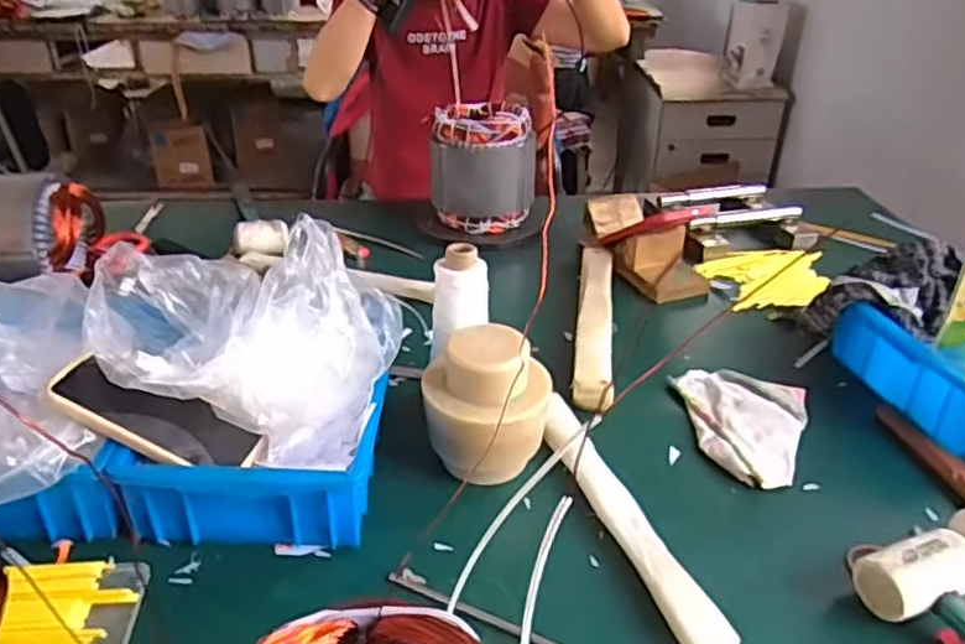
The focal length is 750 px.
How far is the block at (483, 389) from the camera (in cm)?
66.7
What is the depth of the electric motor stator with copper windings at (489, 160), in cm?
113.6
